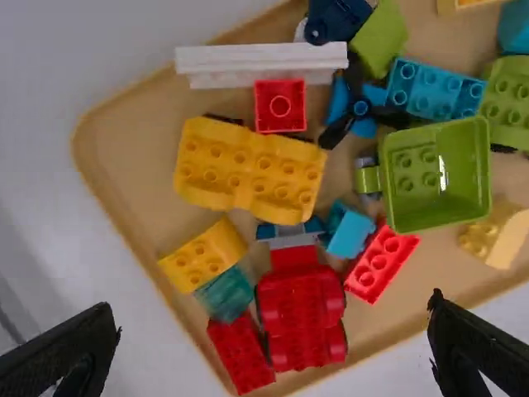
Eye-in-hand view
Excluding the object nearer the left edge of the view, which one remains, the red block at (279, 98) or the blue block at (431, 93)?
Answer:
the blue block
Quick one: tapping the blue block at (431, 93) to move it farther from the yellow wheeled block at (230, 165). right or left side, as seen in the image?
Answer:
left
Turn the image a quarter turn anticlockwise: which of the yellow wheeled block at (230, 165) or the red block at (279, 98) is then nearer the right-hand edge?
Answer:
the yellow wheeled block
